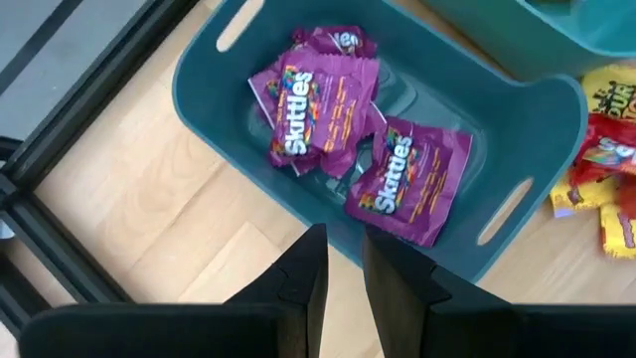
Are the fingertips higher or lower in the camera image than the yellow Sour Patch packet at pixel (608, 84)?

Lower

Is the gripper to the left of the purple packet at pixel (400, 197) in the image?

Yes

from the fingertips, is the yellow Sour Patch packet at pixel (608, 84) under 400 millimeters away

Yes

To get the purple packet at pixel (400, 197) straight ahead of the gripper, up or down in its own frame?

Down

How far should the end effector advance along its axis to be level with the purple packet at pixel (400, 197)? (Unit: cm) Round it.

Roughly 11 centimeters

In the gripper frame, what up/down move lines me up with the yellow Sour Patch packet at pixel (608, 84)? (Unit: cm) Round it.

4 centimeters up

